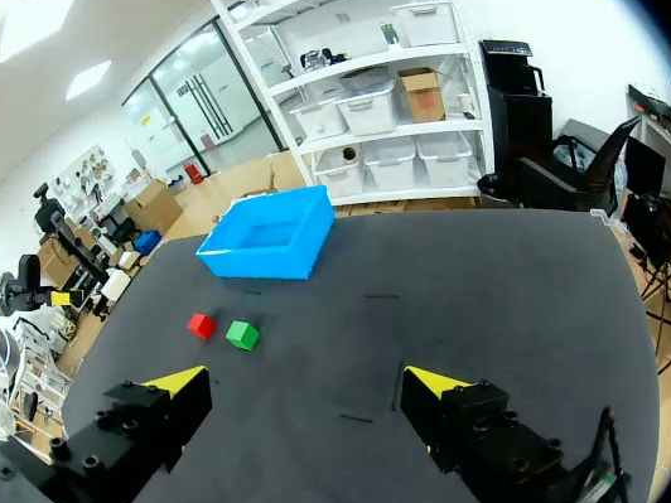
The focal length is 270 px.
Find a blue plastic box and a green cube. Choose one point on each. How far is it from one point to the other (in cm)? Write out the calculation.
Blue plastic box: pixel (271, 235), depth ≈ 54.3 cm
Green cube: pixel (244, 335), depth ≈ 35.1 cm
Difference in the image plane ≈ 16.8 cm
Depth difference = 54.3 - 35.1 = 19.2 cm
Straight-line distance = sqrt(difference in the image plane^2 + depth difference^2) = sqrt(16.8^2 + 19.2^2) = 25.5 cm
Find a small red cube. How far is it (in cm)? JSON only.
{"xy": [201, 324], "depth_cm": 40.1}
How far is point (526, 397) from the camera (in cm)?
18.2
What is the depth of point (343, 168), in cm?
145.0
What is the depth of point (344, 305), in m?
0.355
